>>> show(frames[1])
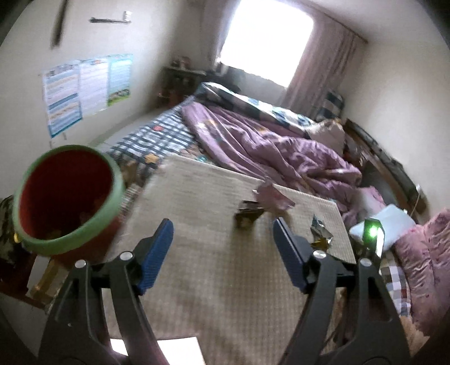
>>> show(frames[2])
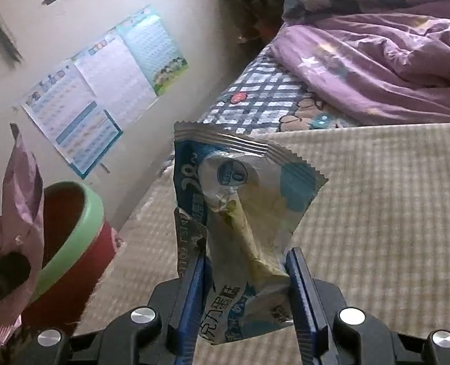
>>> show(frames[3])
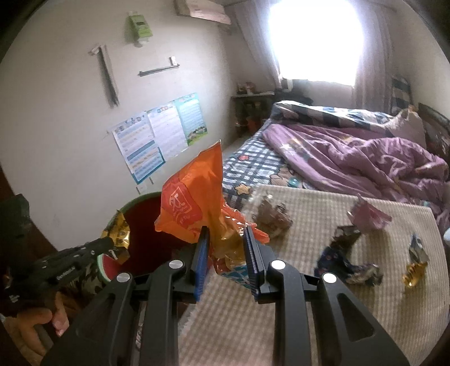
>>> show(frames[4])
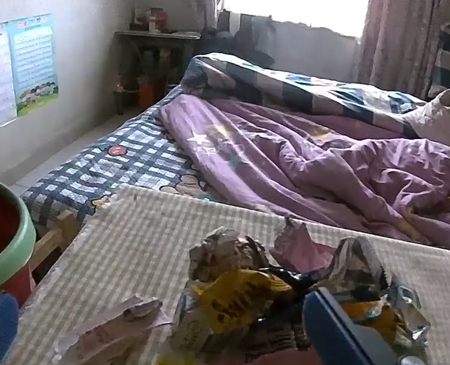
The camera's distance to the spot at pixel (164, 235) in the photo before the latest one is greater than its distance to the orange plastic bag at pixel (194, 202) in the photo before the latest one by twenty-nine centimetres.
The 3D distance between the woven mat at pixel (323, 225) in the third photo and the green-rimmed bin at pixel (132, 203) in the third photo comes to forty-one centimetres.
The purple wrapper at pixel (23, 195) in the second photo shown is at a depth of fifteen centimetres.
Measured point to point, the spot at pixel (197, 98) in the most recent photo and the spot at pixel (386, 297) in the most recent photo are one hundred fifty-four centimetres apart.
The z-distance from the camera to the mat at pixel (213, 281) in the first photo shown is twenty-three centimetres.
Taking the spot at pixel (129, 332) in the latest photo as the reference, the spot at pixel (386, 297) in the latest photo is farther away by seven centimetres.
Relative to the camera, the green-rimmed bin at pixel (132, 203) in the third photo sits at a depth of thirty-six centimetres.
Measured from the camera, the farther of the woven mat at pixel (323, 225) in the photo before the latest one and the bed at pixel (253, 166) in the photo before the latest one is the bed.
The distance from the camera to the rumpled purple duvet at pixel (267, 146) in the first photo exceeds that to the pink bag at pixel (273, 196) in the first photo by seventy-six centimetres.
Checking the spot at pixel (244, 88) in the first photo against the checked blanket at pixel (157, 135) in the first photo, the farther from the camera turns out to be the spot at pixel (244, 88) in the first photo.
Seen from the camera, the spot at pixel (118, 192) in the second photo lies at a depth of one hundred eighty-three centimetres.
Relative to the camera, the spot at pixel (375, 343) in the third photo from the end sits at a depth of six centimetres.
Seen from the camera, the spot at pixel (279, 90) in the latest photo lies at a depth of one hundred seventy-three centimetres.
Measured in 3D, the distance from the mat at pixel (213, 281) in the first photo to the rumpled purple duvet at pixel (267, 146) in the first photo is ninety-six centimetres.
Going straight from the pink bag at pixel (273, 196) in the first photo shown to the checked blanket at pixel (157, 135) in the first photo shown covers ninety-eight centimetres.
